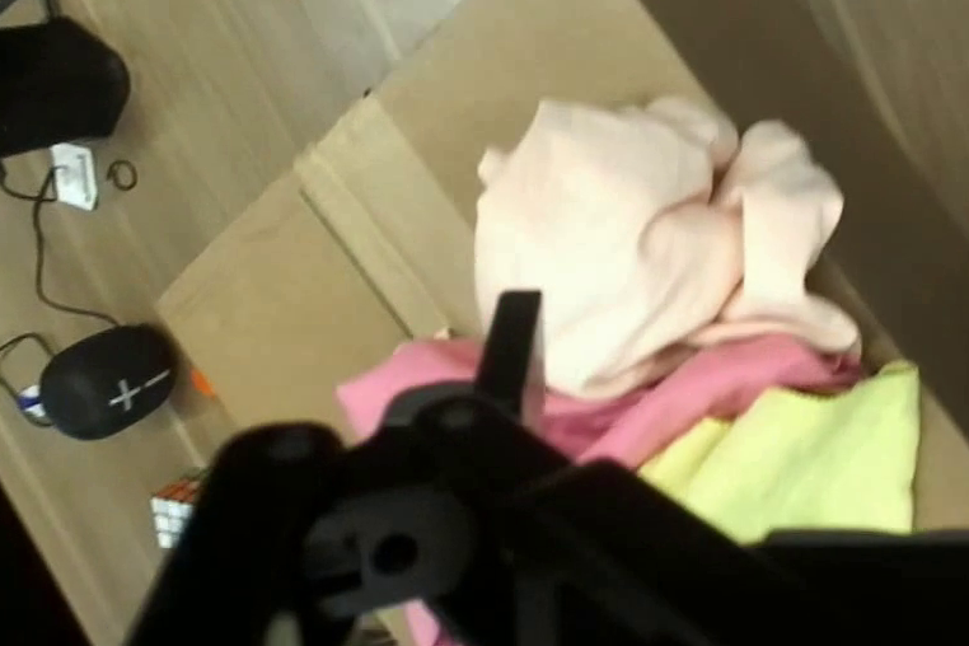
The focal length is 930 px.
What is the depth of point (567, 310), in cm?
36.6
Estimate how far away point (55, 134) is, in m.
0.854
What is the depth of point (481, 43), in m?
0.429
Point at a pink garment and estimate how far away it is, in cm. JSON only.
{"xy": [619, 429], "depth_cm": 38.0}
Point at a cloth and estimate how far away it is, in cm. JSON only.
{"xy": [664, 253], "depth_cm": 36.0}
